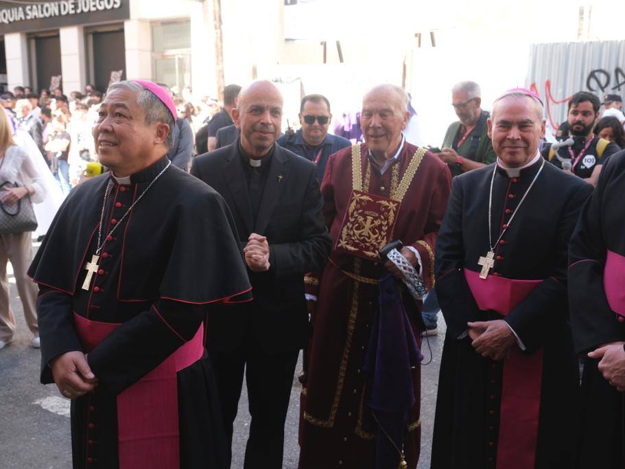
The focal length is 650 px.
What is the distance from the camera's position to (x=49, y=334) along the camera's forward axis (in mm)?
2274

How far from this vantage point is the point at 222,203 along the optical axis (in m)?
2.44

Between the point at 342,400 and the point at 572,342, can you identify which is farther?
the point at 342,400

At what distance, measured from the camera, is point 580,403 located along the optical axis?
102 inches

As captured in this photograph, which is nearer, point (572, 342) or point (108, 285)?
point (108, 285)

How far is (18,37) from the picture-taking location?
76.2 feet

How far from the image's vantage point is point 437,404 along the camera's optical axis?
3.01m

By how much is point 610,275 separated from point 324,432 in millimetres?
1716

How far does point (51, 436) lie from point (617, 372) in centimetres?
326

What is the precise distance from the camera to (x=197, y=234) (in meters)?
2.28

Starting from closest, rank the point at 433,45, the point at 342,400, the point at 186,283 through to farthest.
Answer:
the point at 186,283 < the point at 342,400 < the point at 433,45

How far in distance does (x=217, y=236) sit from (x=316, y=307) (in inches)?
52.5

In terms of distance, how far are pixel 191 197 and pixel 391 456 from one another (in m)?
1.79

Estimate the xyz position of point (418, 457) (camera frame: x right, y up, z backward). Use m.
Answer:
(0.58, -1.22, -3.58)

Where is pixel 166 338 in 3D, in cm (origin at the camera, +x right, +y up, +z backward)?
(-50, -35, -222)

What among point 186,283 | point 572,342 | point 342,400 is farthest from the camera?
point 342,400

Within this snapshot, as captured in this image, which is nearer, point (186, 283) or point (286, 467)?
point (186, 283)

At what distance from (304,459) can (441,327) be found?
298cm

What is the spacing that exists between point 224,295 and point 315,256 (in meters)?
0.85

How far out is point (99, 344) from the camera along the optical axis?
2.24m

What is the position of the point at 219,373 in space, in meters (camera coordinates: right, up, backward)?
(-0.44, -0.67, -3.11)

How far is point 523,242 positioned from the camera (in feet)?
9.21

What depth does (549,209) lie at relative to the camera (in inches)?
111
